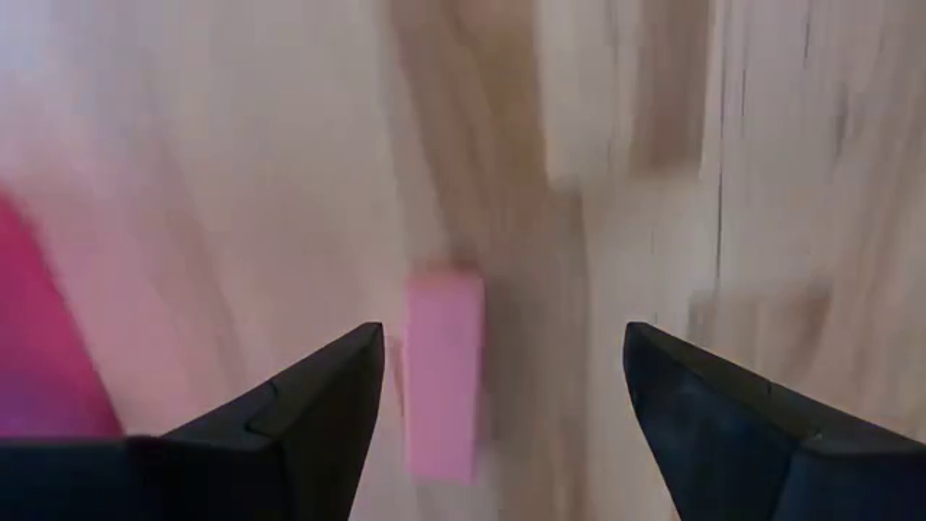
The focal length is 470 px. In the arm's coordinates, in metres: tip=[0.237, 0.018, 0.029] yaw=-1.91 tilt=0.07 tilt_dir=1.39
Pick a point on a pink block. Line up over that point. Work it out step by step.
Pink block: pixel (442, 368)
Going straight down, the gripper lands at: (508, 277)
Offset right in the picture ≈ -0.019 m
Offset up in the picture ≈ -0.026 m
Picture right, in the arm's axes = (cos(yaw), sin(yaw)) = (cos(-1.91), sin(-1.91)) = (-0.333, -0.943)
Picture up, in the arm's axes = (-sin(yaw), cos(yaw)) = (0.943, -0.333)
Move = offset right × picture right + offset up × picture up = -0.019 × (-0.333, -0.943) + (-0.026) × (0.943, -0.333) = (-0.018, 0.027) m
Goal = tip + move = (0.237, 0.018) + (-0.018, 0.027) = (0.219, 0.045) m
Length of the move = √((-0.018)² + 0.027²) = 0.032 m
Lined up already (within 0.02 m)? 0.032 ≥ 0.02, so no
